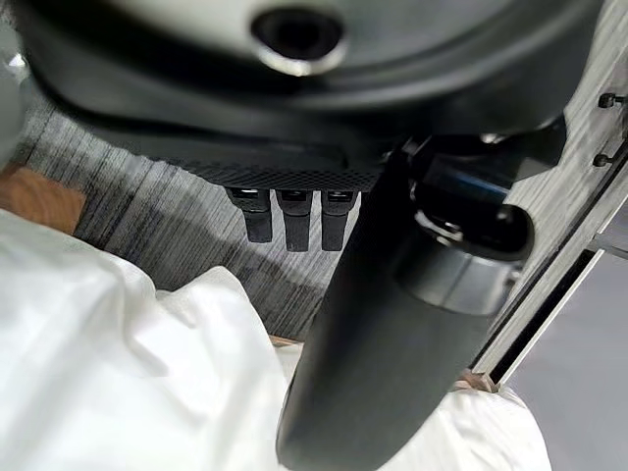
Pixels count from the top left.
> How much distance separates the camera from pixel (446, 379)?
About 6.3 centimetres.
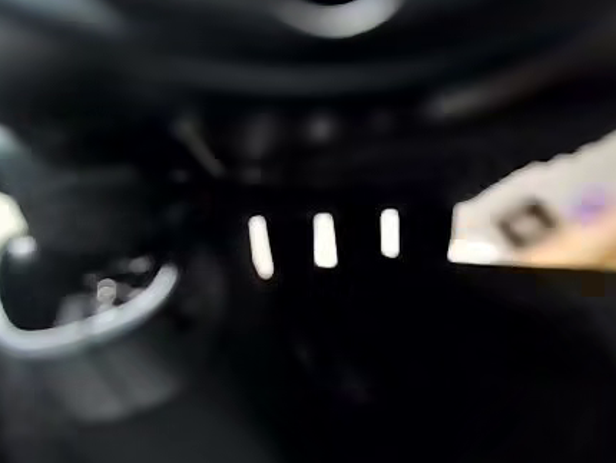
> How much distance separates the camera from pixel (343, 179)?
About 7.6 centimetres.
